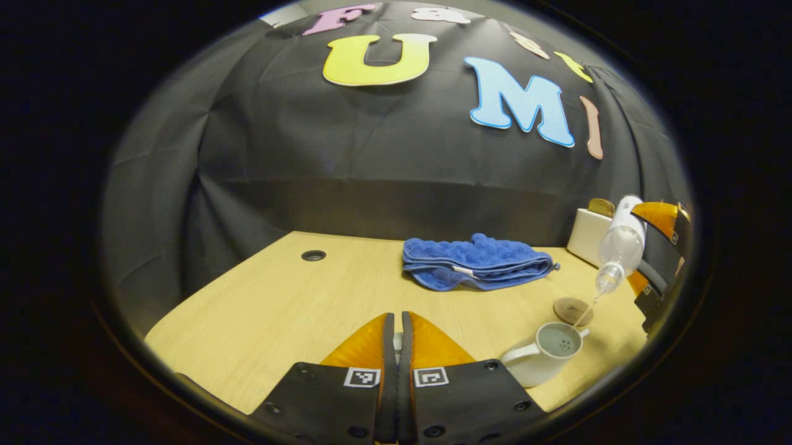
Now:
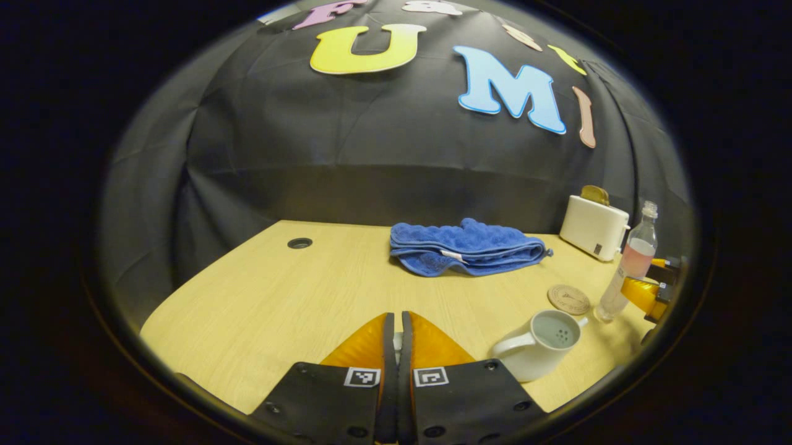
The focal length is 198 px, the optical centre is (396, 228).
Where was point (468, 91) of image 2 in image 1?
[480, 105]
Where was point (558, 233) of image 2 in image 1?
[565, 247]
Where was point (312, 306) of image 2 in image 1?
[329, 319]
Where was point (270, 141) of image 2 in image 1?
[284, 152]
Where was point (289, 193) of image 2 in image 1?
[302, 204]
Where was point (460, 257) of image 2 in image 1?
[471, 272]
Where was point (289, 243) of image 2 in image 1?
[303, 255]
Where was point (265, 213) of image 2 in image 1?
[278, 224]
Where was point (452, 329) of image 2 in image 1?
[463, 342]
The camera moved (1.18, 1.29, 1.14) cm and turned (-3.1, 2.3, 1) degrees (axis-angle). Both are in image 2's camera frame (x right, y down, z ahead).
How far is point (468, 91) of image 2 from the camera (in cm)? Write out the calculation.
In image 1: (480, 105)
Lens distortion: too large to triangulate
Depth by eye ≈ 38.8 cm
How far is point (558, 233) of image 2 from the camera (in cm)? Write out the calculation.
In image 1: (565, 247)
Lens distortion: too large to triangulate
Depth by eye ≈ 53.1 cm
